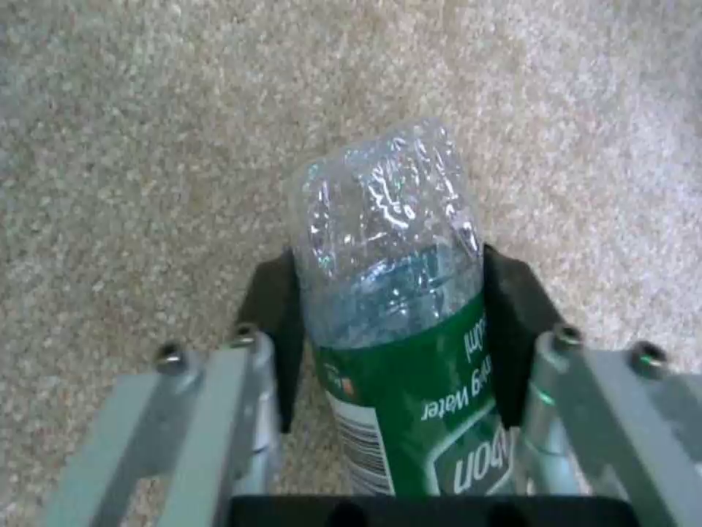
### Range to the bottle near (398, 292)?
I'd estimate 9.9 cm.

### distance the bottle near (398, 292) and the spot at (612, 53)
That's roughly 17.2 cm.

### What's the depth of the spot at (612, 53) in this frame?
About 18.2 cm from the camera.

